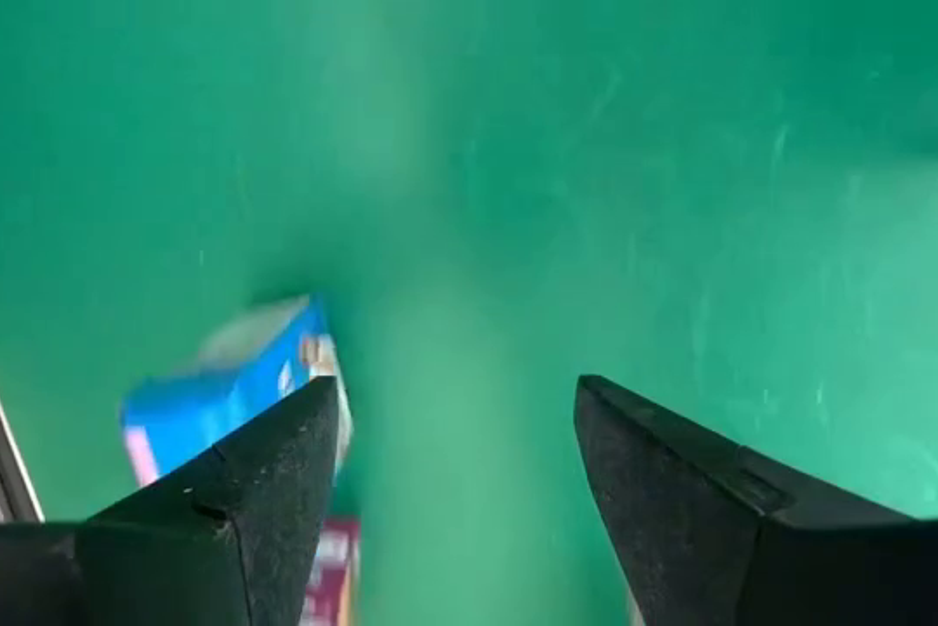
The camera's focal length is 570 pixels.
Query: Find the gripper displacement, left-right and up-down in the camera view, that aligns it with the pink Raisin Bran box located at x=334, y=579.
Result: Left by 4.9 centimeters, down by 15.6 centimeters.
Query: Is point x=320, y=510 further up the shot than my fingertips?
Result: No.
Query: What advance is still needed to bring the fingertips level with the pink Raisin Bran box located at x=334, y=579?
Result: About 10.6 centimeters.
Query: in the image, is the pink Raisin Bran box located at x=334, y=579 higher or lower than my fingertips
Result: Lower.
